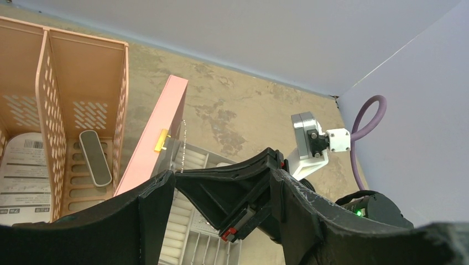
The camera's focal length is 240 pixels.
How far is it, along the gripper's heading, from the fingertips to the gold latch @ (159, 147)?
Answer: Still 93 millimeters.
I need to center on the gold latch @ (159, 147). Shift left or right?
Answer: For the gold latch @ (159, 147), it's left.
